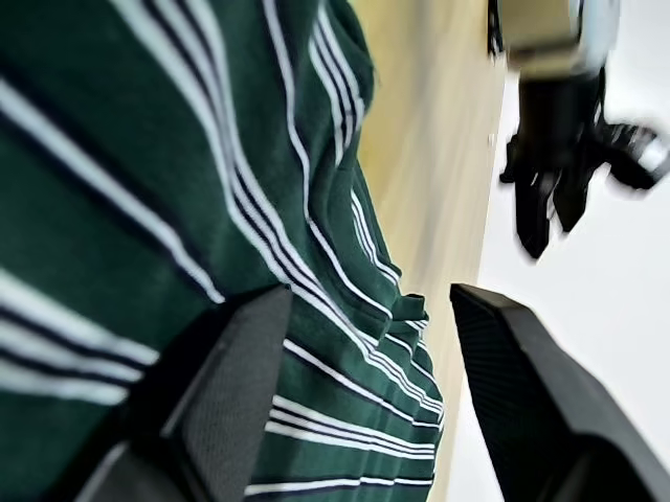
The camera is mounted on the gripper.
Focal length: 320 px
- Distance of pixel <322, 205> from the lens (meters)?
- Pixel <322, 205> has a depth from the camera of 0.132 meters.
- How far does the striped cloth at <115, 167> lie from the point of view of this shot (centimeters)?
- The striped cloth at <115, 167> appears at a camera distance of 6.4 centimeters.
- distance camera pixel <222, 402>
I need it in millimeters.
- The range from the camera to pixel <222, 402> is 64 millimeters.
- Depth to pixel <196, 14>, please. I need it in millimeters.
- Relative to the camera, pixel <196, 14> sits at a depth of 76 millimeters.
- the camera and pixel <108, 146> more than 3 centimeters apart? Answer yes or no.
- yes
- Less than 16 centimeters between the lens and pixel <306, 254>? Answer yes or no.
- yes
